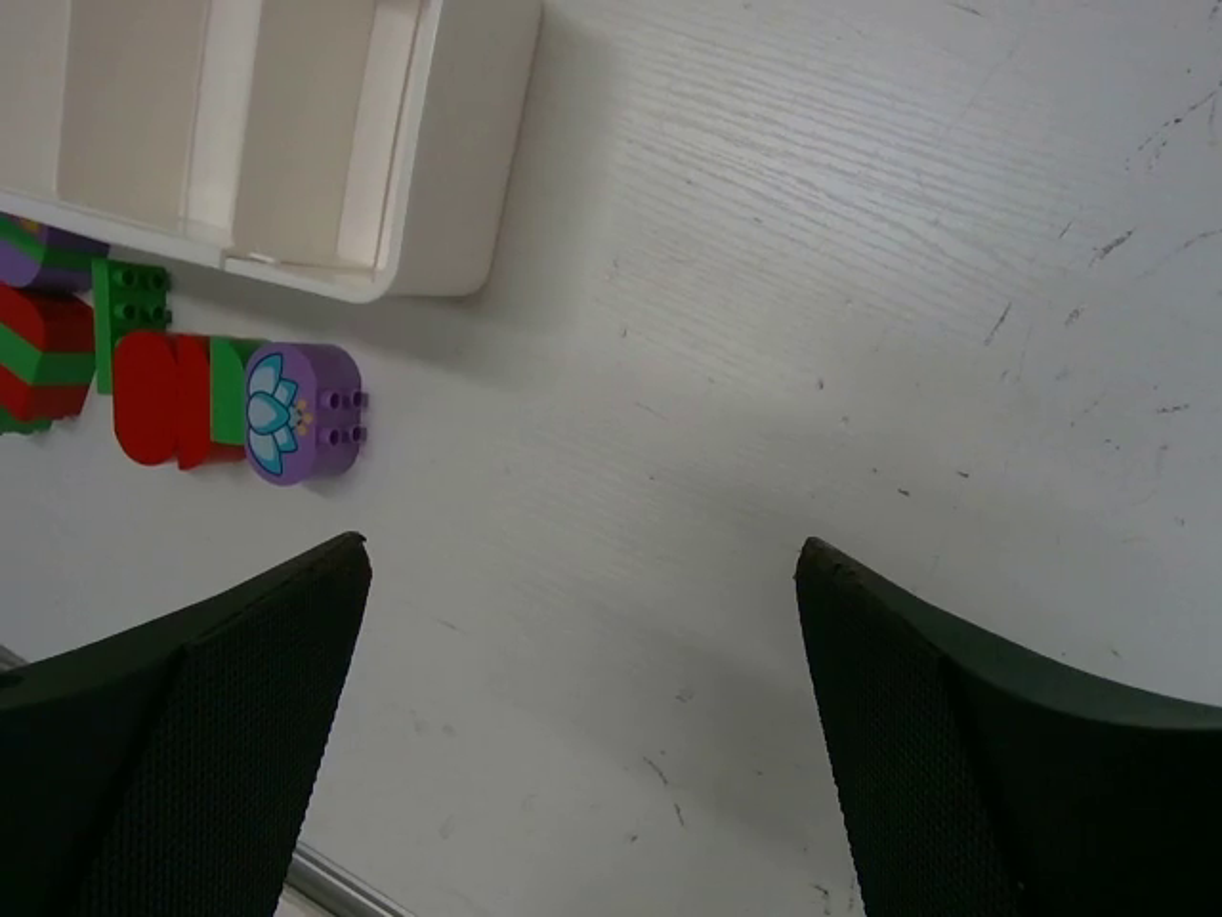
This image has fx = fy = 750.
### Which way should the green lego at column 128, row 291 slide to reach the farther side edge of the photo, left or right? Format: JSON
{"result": "right"}

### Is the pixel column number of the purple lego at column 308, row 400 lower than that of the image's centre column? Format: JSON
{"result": "yes"}

